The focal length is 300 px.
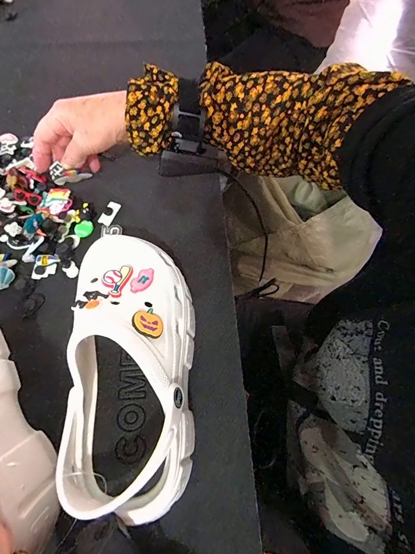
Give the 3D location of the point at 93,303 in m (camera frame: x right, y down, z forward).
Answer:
(-0.093, 0.021, 0.246)

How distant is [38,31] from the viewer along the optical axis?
1.838ft

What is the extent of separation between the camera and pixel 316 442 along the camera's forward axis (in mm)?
301

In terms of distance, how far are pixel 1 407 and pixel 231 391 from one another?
20.5 cm

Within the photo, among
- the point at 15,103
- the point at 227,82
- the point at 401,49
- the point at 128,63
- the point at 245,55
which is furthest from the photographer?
the point at 401,49

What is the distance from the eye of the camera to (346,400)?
0.269 m

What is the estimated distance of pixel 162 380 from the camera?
0.773 feet

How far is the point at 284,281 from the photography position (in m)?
1.089

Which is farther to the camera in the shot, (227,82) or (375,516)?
(227,82)

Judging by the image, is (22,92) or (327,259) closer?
(22,92)

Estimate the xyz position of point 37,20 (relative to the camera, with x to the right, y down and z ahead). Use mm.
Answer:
(-320, -483, 573)

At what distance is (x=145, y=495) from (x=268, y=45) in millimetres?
1155

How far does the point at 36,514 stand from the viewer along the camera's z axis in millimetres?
219

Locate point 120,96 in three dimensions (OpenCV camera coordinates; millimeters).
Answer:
(-89, -185, 313)

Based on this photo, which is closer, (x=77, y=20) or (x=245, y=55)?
(x=77, y=20)

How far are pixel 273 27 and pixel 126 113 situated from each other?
0.842 m

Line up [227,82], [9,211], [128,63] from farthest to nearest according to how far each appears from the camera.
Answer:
[128,63]
[9,211]
[227,82]

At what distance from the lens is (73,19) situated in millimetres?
577

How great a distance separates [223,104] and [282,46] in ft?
2.733

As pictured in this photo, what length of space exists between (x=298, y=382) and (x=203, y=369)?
13.3 centimetres

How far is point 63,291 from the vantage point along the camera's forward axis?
1.180 ft

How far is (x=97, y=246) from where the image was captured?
297mm

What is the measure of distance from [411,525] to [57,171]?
1.680 feet
